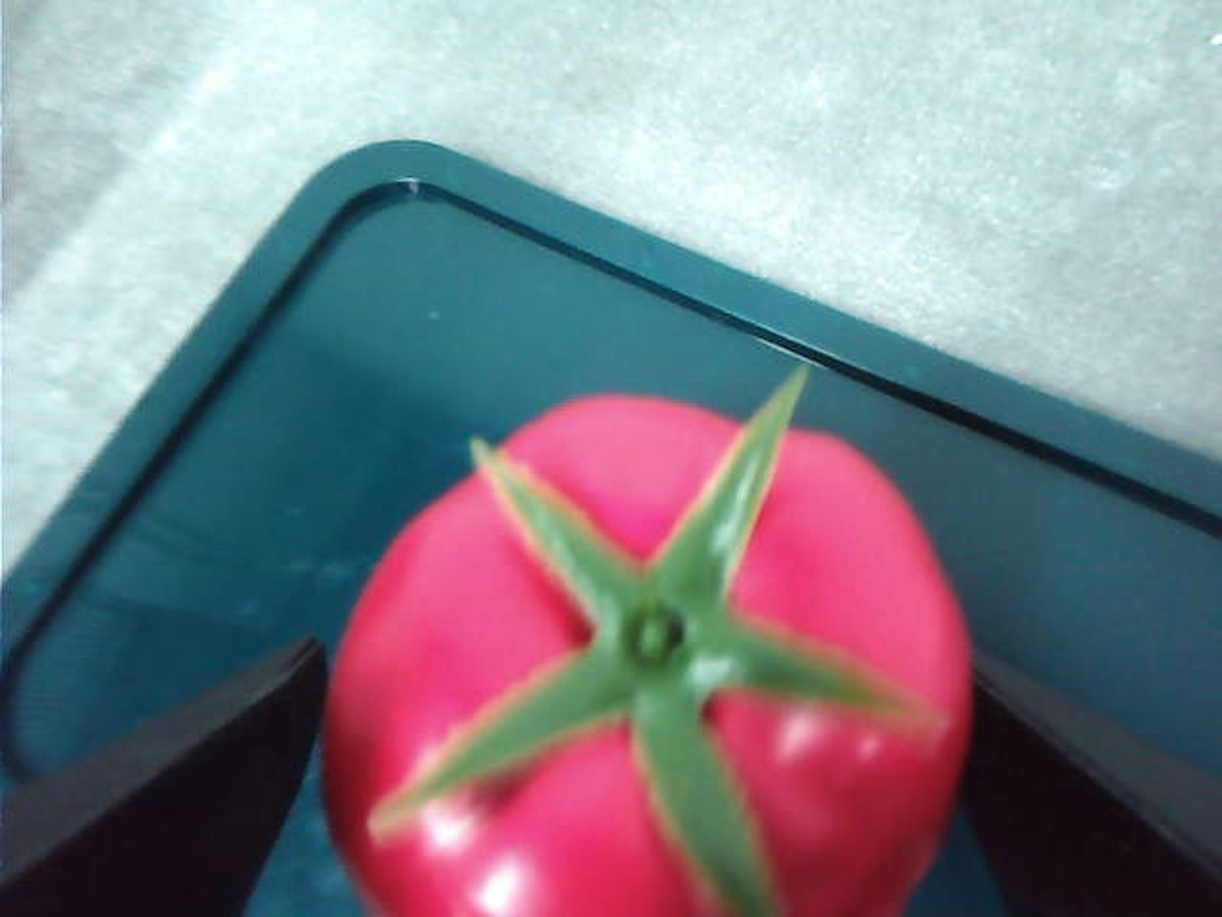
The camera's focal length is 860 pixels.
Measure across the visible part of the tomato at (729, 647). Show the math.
Real span ≈ 6.8 cm
Edges: (342, 647), (969, 647)
Span in pixels = 969 − 342 = 627 px
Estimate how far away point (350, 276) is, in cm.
18.9
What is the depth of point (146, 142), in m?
0.216
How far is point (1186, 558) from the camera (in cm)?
14.5
